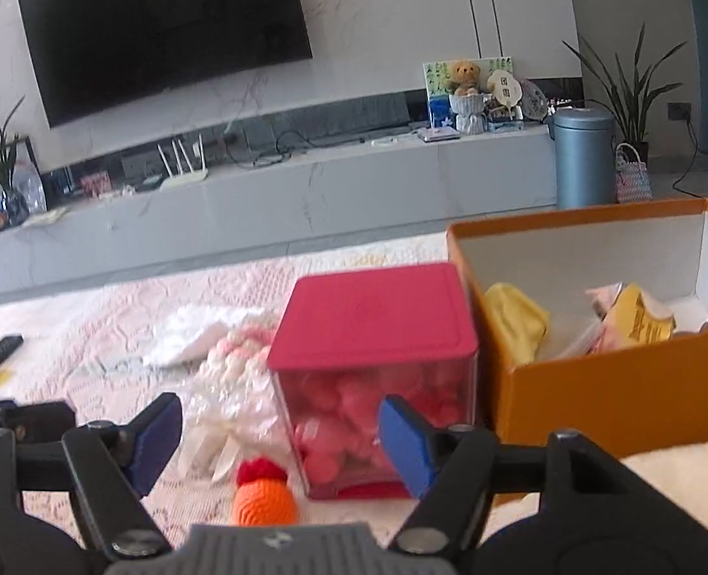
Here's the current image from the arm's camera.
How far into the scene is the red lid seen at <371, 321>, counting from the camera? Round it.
1 ft
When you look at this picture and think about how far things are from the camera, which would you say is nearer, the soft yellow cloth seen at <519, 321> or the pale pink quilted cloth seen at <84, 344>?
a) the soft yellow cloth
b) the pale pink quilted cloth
a
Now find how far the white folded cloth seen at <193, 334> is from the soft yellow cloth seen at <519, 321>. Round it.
1 ft
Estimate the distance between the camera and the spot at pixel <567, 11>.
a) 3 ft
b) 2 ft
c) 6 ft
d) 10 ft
c
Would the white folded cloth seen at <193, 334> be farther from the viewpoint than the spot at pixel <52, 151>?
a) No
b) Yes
a
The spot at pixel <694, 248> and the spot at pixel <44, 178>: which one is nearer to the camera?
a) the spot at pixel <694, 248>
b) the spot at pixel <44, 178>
a
